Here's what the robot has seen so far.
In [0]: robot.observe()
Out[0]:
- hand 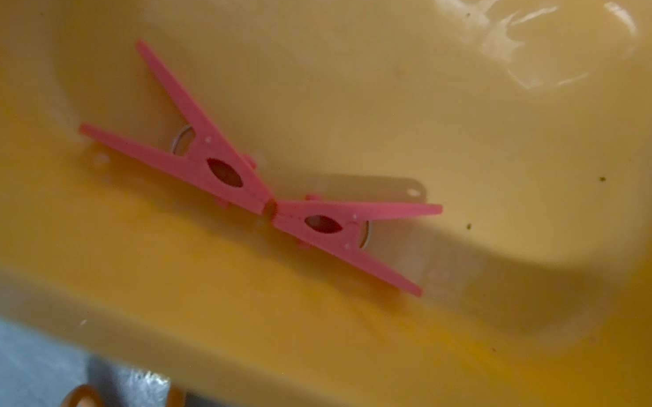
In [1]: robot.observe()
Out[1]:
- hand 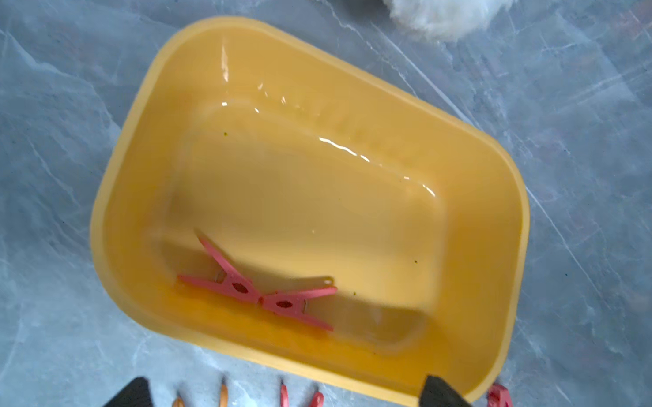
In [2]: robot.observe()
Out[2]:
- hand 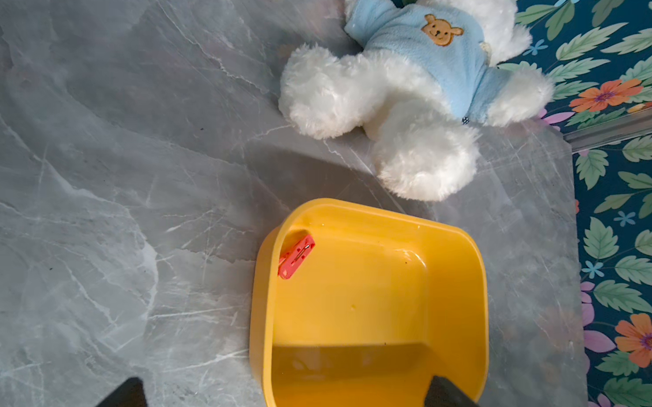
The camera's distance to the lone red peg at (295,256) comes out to 26.1 centimetres.
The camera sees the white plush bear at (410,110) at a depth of 25.9 centimetres.
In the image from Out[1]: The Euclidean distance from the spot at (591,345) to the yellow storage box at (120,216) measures 41.3 centimetres.
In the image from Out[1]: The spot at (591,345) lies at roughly 30.5 centimetres from the camera.
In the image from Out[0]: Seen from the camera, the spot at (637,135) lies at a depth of 12.3 centimetres.
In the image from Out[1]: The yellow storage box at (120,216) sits 14.8 centimetres from the camera.
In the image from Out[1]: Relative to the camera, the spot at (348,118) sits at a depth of 22.2 centimetres.
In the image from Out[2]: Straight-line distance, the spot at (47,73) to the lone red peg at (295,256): 22.6 centimetres.
